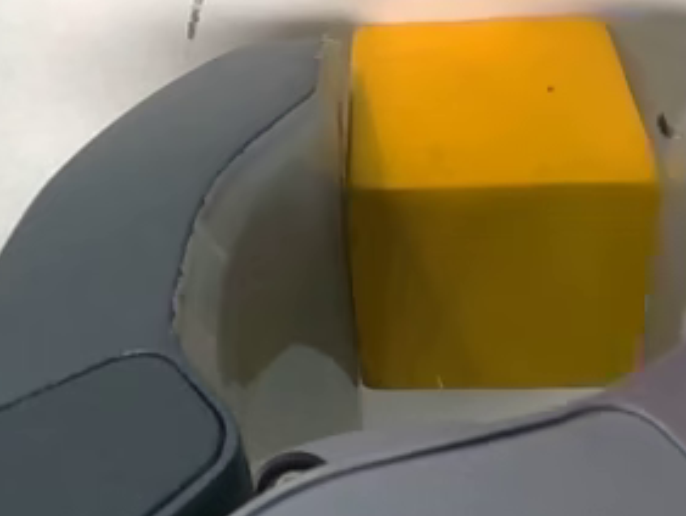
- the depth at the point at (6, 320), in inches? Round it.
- 3 inches.
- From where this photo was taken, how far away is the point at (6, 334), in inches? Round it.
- 3 inches.
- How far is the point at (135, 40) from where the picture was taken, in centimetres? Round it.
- 15 centimetres.
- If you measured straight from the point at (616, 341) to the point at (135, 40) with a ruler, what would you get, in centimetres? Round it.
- 9 centimetres.
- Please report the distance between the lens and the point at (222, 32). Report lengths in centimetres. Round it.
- 15 centimetres.
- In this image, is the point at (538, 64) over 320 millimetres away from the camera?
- No.
